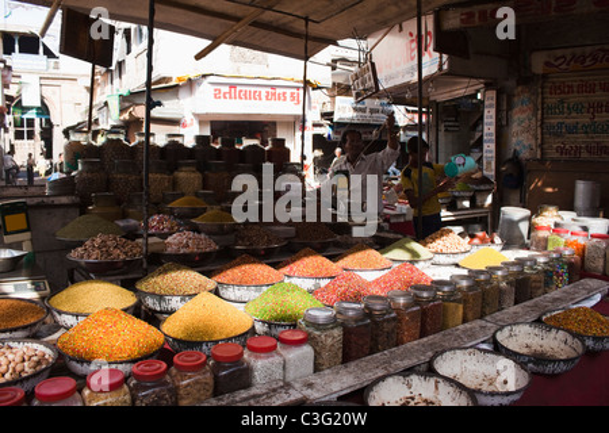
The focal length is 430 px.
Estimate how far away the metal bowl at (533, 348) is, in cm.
172.1
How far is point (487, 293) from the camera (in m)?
1.937
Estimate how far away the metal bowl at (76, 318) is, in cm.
156.8
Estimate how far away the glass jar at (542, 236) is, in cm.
310.0
